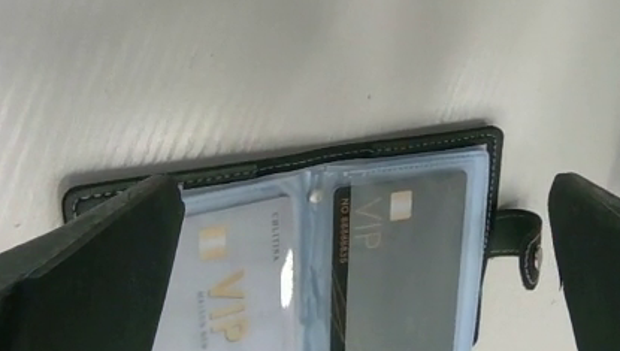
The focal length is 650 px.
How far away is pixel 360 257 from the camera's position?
9.31 inches

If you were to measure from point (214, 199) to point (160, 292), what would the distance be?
68 mm

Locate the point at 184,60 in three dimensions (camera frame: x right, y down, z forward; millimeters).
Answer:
(-38, -35, 197)

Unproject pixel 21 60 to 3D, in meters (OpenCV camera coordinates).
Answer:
(-0.078, -0.032, 0.182)

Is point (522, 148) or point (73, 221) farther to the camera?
point (522, 148)

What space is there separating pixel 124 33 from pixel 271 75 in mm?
47

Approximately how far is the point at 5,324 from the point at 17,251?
2.3cm

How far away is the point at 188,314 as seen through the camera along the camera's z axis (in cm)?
21.8

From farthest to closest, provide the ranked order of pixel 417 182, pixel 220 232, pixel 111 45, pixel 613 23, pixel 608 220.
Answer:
pixel 613 23 → pixel 417 182 → pixel 220 232 → pixel 111 45 → pixel 608 220

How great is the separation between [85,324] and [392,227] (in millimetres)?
146

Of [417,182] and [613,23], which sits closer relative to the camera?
[417,182]

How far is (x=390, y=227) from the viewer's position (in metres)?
0.24

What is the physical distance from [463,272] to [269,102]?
106 millimetres

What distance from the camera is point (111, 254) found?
0.11 m

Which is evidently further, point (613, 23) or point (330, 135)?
point (613, 23)

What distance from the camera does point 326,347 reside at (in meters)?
0.24

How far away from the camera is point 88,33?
0.607ft

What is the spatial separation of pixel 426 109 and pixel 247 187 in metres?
0.07

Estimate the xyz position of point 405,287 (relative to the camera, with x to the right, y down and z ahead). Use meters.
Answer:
(0.037, 0.042, 0.248)

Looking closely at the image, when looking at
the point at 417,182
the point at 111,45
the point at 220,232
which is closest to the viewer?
the point at 111,45

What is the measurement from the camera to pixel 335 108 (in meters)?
0.22

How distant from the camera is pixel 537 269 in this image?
10.99 inches

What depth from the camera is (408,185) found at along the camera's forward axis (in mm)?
233
